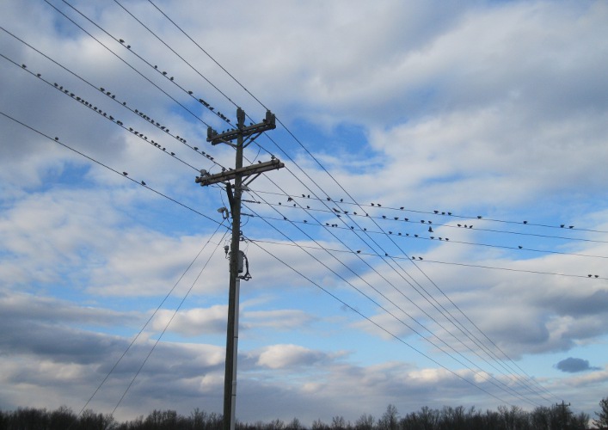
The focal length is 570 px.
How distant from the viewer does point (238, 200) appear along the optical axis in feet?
57.5

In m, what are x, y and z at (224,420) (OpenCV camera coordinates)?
(-2.11, 5.42, 14.95)

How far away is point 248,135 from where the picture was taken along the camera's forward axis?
1870cm

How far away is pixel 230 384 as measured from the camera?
1538 centimetres

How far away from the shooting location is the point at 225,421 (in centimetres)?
1512

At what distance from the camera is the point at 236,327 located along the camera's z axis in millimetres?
16031

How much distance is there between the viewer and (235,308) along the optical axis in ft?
52.9

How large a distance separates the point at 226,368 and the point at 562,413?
3070 inches

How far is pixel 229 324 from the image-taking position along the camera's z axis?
15.9 metres

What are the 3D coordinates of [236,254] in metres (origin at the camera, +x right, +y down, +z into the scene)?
(-2.03, 1.17, 16.89)

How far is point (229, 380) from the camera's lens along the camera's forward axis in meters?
15.4

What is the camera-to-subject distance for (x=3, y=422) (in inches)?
2336

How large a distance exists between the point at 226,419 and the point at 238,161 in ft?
25.7

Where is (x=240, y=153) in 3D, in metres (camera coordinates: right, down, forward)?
(-2.07, -2.00, 18.42)
